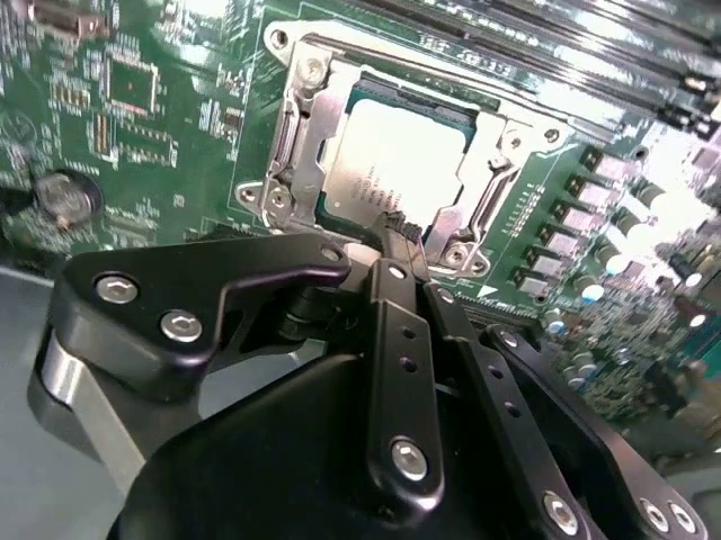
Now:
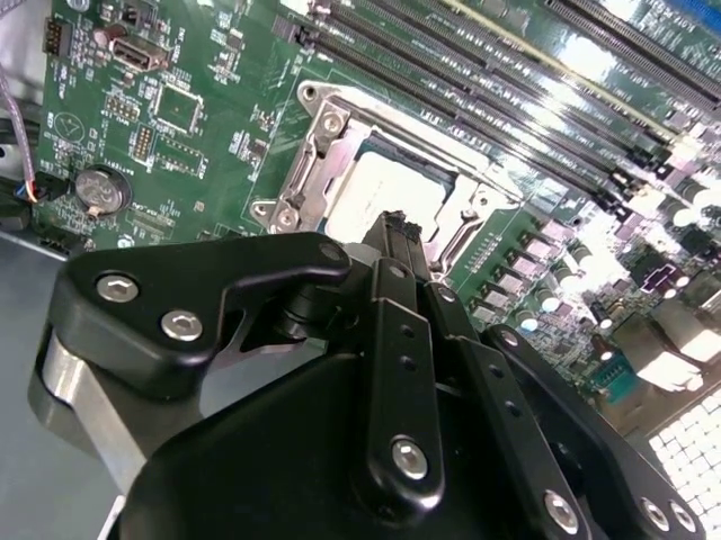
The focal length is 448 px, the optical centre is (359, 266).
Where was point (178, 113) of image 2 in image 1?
[133, 90]
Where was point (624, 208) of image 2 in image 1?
[707, 122]
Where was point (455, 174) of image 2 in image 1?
[475, 114]
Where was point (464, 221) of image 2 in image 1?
[494, 172]
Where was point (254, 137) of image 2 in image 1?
[224, 106]
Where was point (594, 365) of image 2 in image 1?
[680, 333]
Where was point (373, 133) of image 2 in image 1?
[364, 75]
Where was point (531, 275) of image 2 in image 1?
[587, 230]
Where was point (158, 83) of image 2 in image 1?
[103, 58]
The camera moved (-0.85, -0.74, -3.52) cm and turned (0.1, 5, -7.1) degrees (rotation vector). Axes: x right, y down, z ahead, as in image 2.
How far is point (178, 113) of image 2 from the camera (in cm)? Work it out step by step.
Same point in image 1: (133, 90)
Lens distortion: small
With the camera's turn undone = (133, 90) rotated by (-0.1, -5, 7.1) degrees = (107, 52)
Shift in x = 107 - 178 = -71 px
Pixels from centre = 107 - 359 = -252 px
Depth = (focal length · move right - pixels from centre · move ahead) / shift = (448 · (-0.85) - (-252) · (-3.52)) / (-71) = (-380.8 - 887.04) / (-71) = -1267.84 / (-71) = 17.9 cm
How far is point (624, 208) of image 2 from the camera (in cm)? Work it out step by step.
Same point in image 1: (707, 122)
Lens distortion: small
With the camera's turn undone = (707, 122) rotated by (-0.1, -5, 7.1) degrees = (662, 171)
Shift in x = 662 - 624 = 38 px
Pixels from centre = 662 - 359 = 303 px
Depth = (focal length · move right - pixels from centre · move ahead) / shift = (448 · (-0.85) - 303 · (-3.52)) / 38 = (-380.8 - (-1066.56)) / 38 = 685.76 / 38 = 18.0 cm
